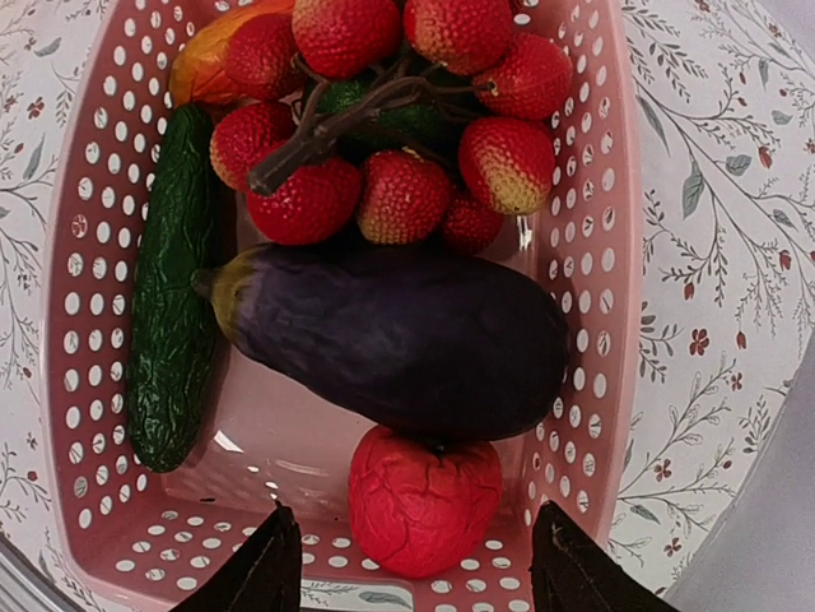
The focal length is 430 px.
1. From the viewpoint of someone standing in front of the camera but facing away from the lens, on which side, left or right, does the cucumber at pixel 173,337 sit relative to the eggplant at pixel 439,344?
left
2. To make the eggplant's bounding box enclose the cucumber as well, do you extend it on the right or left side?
left
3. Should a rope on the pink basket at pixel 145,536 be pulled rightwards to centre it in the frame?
yes
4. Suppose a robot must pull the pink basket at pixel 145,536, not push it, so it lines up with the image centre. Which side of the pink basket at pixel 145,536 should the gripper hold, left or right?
right
